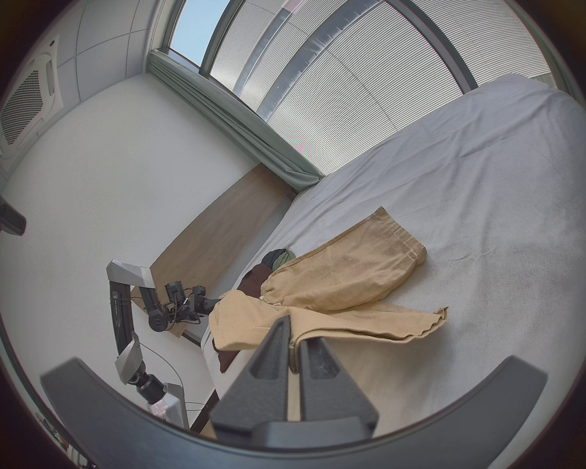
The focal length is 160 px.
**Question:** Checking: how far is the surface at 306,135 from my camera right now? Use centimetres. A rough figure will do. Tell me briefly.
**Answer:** The distance from the camera to the surface at 306,135 is 115 centimetres.

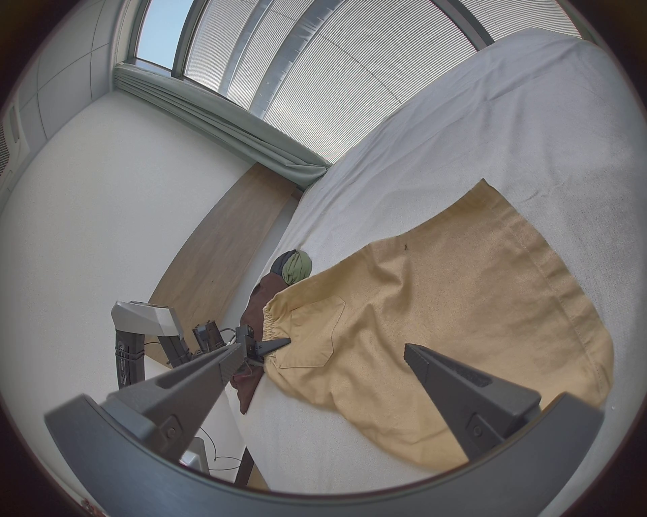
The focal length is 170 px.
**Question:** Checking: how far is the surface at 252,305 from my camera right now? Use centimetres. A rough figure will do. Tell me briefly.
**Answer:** The distance from the camera to the surface at 252,305 is 55 centimetres.

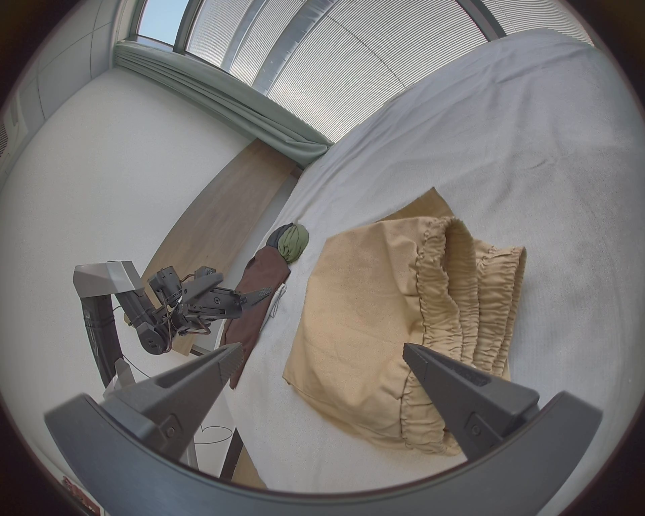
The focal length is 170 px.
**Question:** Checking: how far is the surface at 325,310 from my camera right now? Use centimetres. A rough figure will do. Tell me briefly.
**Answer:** The distance from the camera to the surface at 325,310 is 20 centimetres.

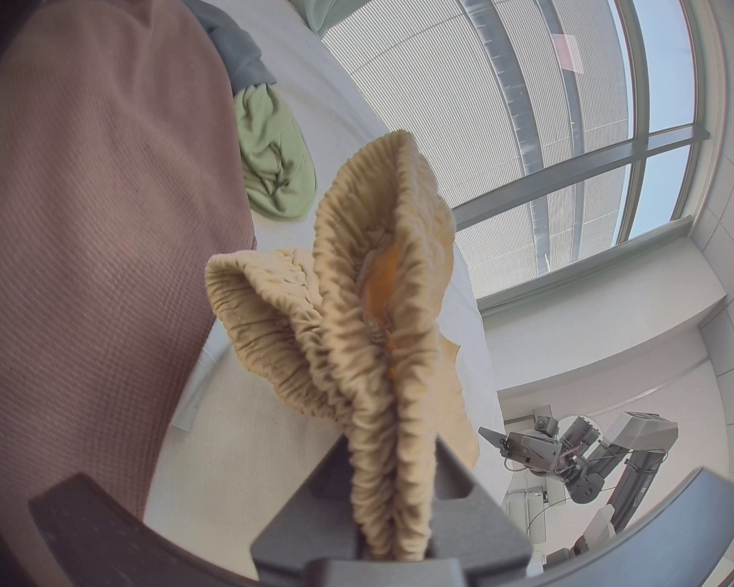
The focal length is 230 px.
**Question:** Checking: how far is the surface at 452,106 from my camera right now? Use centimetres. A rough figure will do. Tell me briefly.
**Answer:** The distance from the camera to the surface at 452,106 is 89 centimetres.

